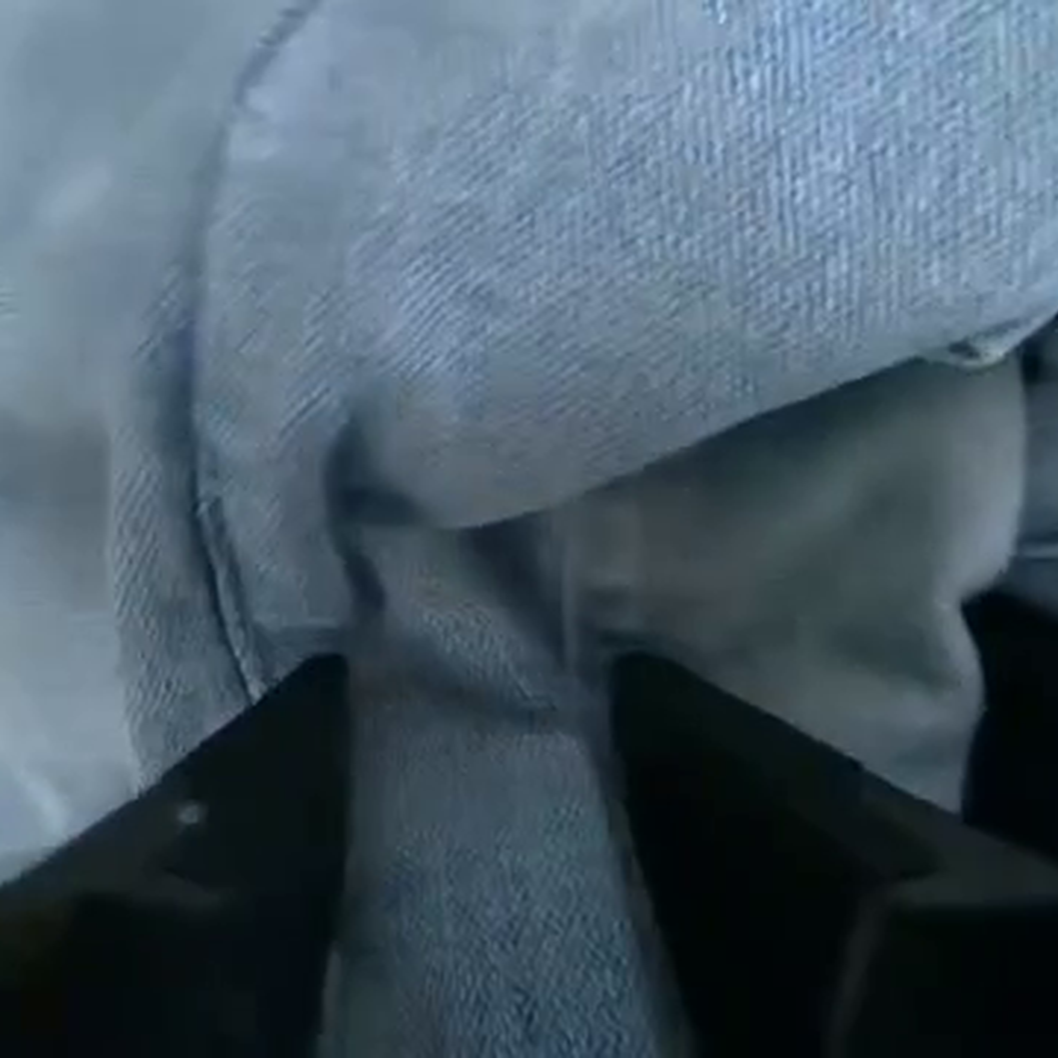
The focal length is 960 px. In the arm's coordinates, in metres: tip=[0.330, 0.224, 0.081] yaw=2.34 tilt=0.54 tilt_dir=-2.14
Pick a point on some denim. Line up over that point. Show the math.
Denim: at (468, 636)
Going straight down, the gripper lands at: (508, 690)
Error right in the picture ≈ -0.004 m
Error up in the picture ≈ 0.006 m
Picture right, in the arm's axes = (cos(yaw), sin(yaw)) = (cos(2.34), sin(2.34)) = (-0.696, 0.718)
Picture up, in the arm's axes = (-sin(yaw), cos(yaw)) = (-0.718, -0.696)
Move = error right · picture right + error up · picture up = -0.004 · (-0.696, 0.718) + 0.006 · (-0.718, -0.696) = (-0.002, -0.007) m
New position = tip + move = (0.330, 0.224) + (-0.002, -0.007) = (0.328, 0.217) m
Length of the move = √((-0.002)² + (-0.007)²) = 0.007 m
Already lined up (within 0.02 m)? 0.007 < 0.02, so yes
